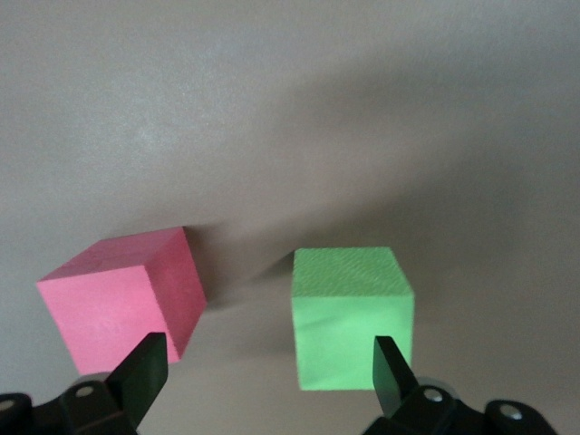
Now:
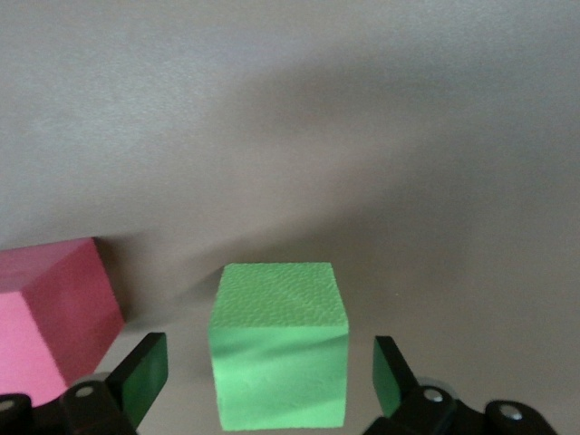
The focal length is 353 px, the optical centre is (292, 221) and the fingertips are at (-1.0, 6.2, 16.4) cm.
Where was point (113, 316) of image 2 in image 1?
[198, 295]
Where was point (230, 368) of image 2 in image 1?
[310, 333]
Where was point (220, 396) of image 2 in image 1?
[300, 358]
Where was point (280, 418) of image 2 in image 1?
[351, 380]
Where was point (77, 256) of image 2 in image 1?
[173, 241]
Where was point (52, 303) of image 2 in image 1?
[161, 278]
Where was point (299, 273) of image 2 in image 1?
[362, 255]
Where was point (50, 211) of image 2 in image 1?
[149, 204]
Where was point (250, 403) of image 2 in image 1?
[326, 366]
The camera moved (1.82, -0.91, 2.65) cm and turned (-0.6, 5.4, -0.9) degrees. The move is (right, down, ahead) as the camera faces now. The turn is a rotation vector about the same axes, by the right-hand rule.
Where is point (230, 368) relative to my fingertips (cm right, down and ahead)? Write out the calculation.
In image 1: (310, 333)
Lens distortion: small
Without the rotation = (310, 333) rotated by (0.6, -5.4, 0.9) degrees = (275, 329)
Disparity in x = 275 - 230 = 45 px
Pixels from centre = 275 - 292 = -17 px
Depth = (focal length * move right - pixels from centre * move ahead) / disparity = (353 * 1.82 - (-17) * 2.65) / 45 = (642.46 - (-45.05)) / 45 = 687.51 / 45 = 15.3 cm
Right of the camera = (x - centre x) * depth / focal length = (230 - 292) * 15.3 / 353 = -2.7 cm
Down from the camera = (y - centre y) * depth / focal length = (368 - 221) * 15.3 / 353 = 6.4 cm
Offset = (right, down, depth) - fingertips = (-2.7, 6.4, 15.3) - (-1.0, 6.2, 16.4) = (-1.7, 0.2, -1.1) cm
If I closed now, would that point be between the fingertips? yes
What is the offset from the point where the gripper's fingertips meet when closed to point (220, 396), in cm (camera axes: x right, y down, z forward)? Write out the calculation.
In image 1: (300, 358)
Lens distortion: small
Without the rotation = (300, 358) rotated by (0.6, -5.4, 0.9) degrees = (265, 354)
Disparity in x = 265 - 220 = 45 px
Pixels from centre = 265 - 292 = -27 px
Depth = (focal length * move right - pixels from centre * move ahead) / disparity = (353 * 1.82 - (-27) * 2.65) / 45 = (642.46 - (-71.55)) / 45 = 714.01 / 45 = 15.9 cm
Right of the camera = (x - centre x) * depth / focal length = (220 - 292) * 15.9 / 353 = -3.2 cm
Down from the camera = (y - centre y) * depth / focal length = (396 - 221) * 15.9 / 353 = 7.9 cm
Offset = (right, down, depth) - fingertips = (-3.2, 7.9, 15.9) - (-1.0, 6.2, 16.4) = (-2.2, 1.7, -0.5) cm
If I closed now, would that point be between the fingertips? maybe
